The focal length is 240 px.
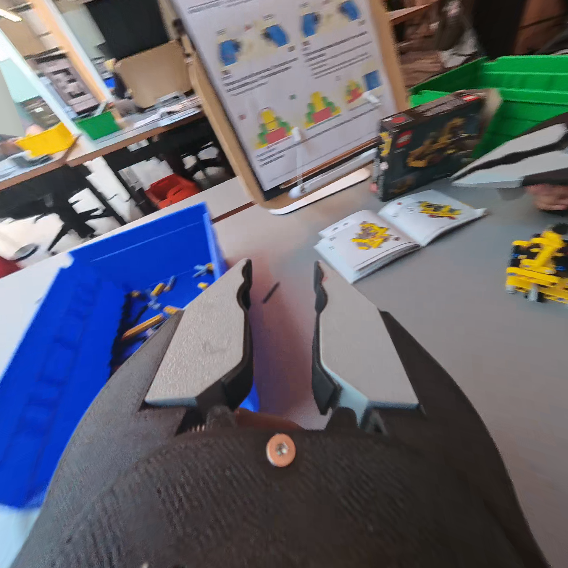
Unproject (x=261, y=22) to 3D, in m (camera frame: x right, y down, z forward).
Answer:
(-0.031, -0.358, 0.326)

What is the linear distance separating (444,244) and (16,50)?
7.073 meters

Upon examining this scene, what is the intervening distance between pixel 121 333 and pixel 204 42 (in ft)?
1.346

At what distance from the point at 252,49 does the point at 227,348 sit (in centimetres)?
42.6

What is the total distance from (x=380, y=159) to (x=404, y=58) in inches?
209.55

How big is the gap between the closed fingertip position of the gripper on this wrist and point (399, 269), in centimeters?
23.4

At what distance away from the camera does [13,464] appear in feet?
0.618

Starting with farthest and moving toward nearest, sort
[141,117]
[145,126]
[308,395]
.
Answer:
[141,117]
[145,126]
[308,395]

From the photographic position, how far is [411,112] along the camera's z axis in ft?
1.153

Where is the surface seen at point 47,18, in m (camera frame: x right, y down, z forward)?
(-3.721, -4.182, 3.753)

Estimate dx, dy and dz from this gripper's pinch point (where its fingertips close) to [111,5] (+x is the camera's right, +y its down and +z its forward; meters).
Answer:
(-0.701, -1.120, 0.820)

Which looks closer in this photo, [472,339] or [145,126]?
[472,339]

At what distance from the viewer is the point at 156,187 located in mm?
1965

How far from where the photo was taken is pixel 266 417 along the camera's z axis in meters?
0.220

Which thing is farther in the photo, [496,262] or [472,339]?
[496,262]

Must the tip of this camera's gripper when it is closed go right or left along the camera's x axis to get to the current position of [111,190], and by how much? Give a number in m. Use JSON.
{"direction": "left", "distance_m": 2.044}

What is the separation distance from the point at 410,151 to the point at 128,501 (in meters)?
0.462

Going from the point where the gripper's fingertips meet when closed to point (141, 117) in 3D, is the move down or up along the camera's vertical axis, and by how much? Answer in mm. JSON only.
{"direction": "up", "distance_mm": 1126}

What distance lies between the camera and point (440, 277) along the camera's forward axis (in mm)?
303

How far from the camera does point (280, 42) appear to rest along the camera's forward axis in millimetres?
338

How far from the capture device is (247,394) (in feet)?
0.254

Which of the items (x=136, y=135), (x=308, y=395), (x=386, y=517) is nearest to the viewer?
(x=386, y=517)

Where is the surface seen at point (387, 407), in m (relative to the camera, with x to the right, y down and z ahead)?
(0.027, 0.032, 0.062)

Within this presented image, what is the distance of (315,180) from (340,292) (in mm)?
326

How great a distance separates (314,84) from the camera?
0.365 meters

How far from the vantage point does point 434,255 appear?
32.7 cm

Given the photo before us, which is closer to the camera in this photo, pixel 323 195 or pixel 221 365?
pixel 221 365
